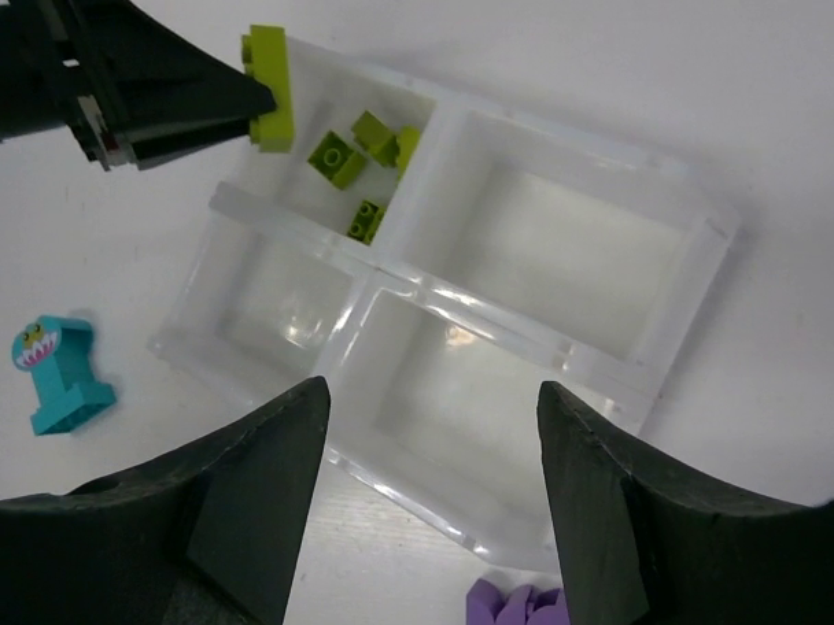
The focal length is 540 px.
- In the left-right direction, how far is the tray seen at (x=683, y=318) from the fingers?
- My estimate is 0.142 meters to the right.
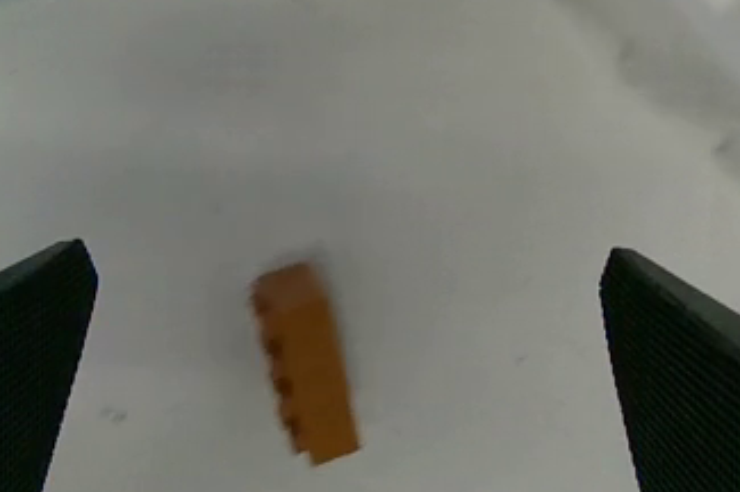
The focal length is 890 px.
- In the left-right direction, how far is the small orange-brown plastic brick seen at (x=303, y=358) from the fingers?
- My estimate is 0.021 meters to the left.
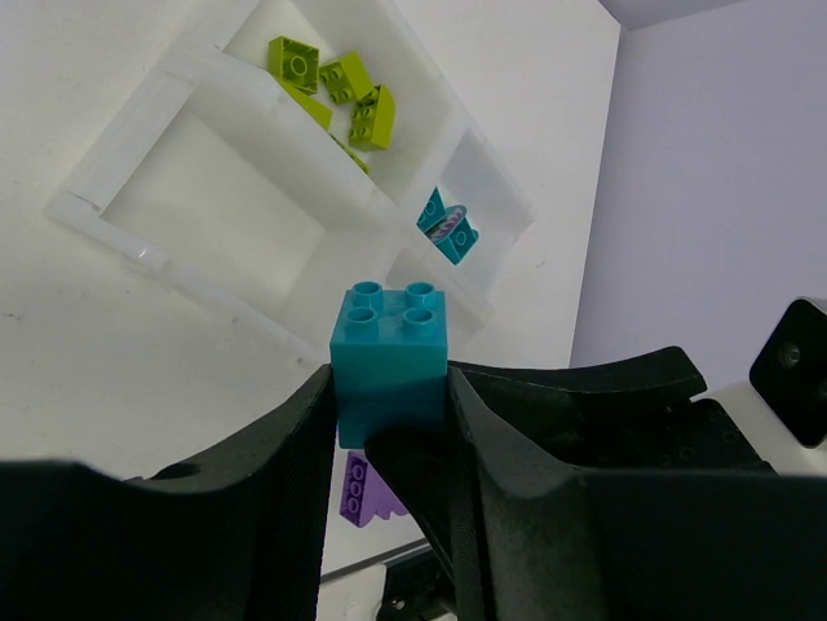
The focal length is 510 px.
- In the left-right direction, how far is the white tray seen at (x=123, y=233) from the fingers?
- My estimate is 0.148 meters to the left.
